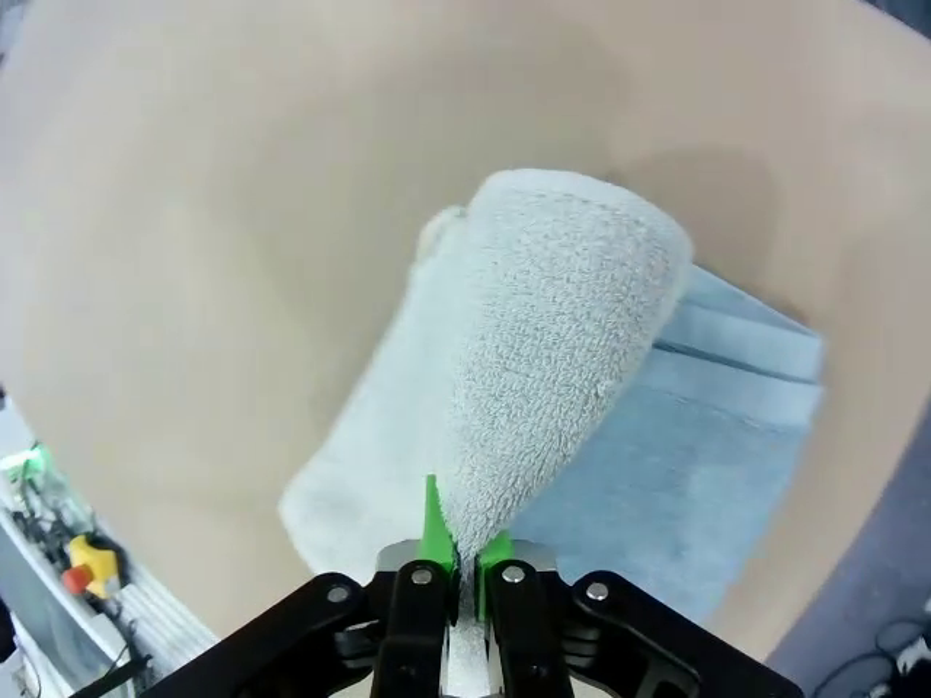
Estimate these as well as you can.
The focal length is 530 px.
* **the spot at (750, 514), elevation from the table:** 3cm
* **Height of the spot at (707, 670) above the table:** 18cm
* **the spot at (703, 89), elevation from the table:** 0cm
